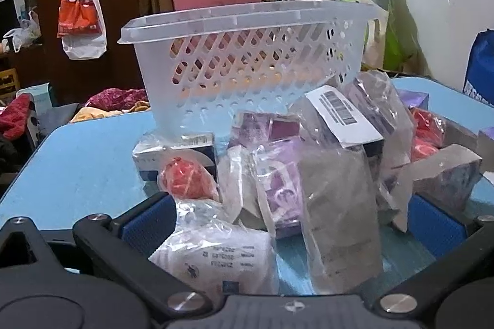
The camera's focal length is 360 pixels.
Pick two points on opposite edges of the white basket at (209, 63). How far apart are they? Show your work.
Actual size ≈ 24.2 cm
Opposite edges: (143, 80), (362, 53)
Size in the image = √((362 − 143)² + (80 − 53)²) = 221 px
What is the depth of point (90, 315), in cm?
4.9
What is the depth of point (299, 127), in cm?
29.4
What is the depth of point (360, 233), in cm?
17.6
